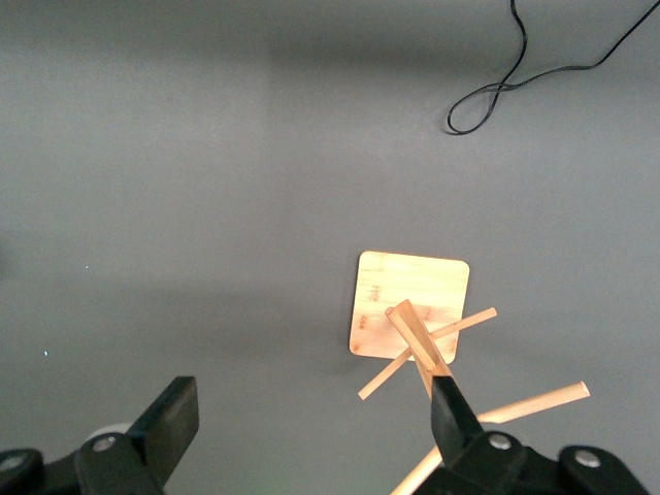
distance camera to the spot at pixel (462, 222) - 23 in
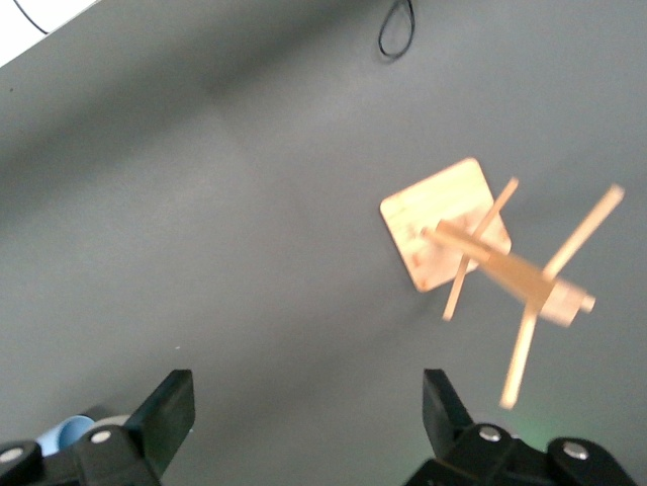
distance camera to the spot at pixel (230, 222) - 24 in
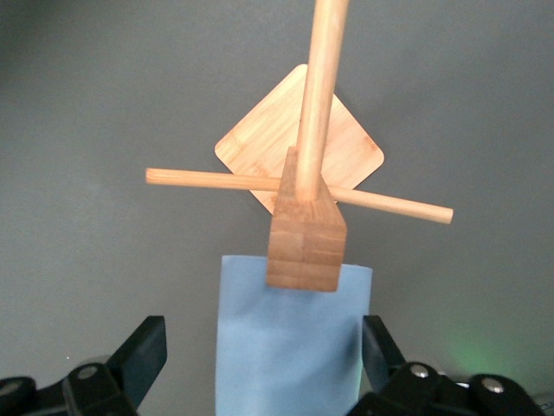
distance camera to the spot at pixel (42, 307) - 20 in
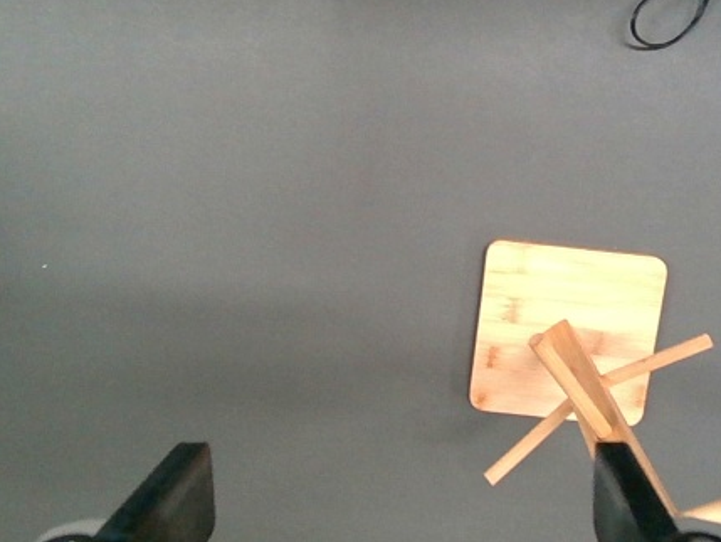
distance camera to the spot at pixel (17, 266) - 25 in
